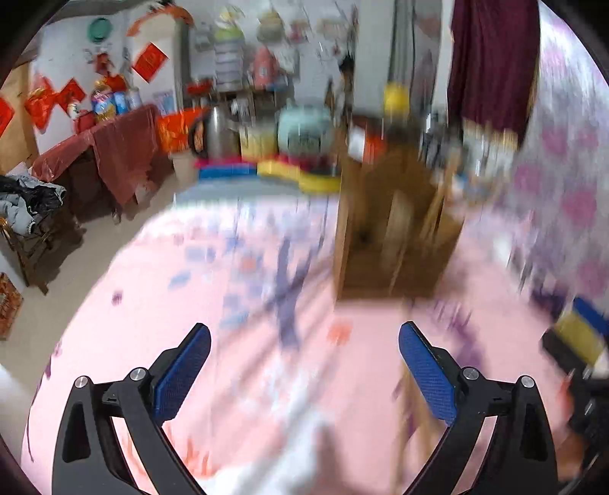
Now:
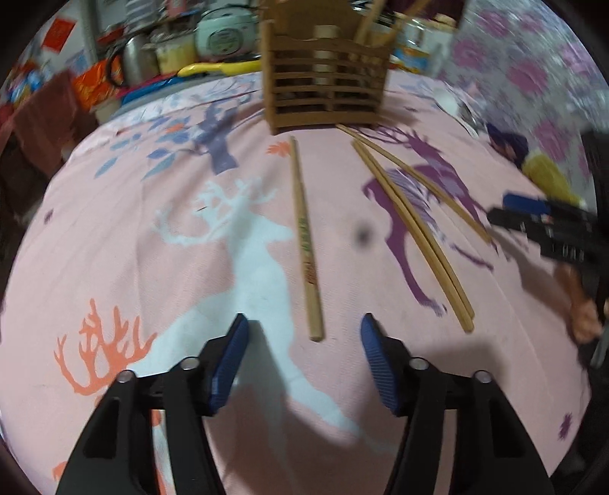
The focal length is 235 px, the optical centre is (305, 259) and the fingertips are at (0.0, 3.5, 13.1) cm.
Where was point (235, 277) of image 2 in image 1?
[284, 451]
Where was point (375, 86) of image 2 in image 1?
[436, 266]
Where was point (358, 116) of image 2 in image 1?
[415, 292]
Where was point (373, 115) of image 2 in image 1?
[429, 288]
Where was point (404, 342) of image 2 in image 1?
out of view
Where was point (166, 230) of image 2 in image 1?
[237, 394]
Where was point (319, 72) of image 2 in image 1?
[388, 257]
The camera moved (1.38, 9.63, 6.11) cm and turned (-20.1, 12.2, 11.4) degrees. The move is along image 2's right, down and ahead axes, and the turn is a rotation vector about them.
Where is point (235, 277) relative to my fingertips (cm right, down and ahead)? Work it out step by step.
In image 1: (284, 451)
Lens distortion: too large to triangulate
Depth ≈ 13.6 cm
Right of the camera ≈ -4.2 cm
Down from the camera ≈ 1.1 cm
From the fingertips = (right, down, depth) - fingertips = (-4.2, 1.1, 13.6) - (0.0, 3.5, 13.1) = (-4.2, -2.4, 0.5) cm
Between the fingers? no
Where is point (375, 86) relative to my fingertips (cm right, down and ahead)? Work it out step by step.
In image 1: (436, 266)
Lens distortion: too large to triangulate
Depth ≈ 21.5 cm
Right of the camera ≈ 8.3 cm
Down from the camera ≈ -20.6 cm
From the fingertips = (right, down, depth) - fingertips = (8.3, -20.6, 21.5) - (0.0, 3.5, 13.1) = (8.3, -24.1, 8.4) cm
Between the fingers? no
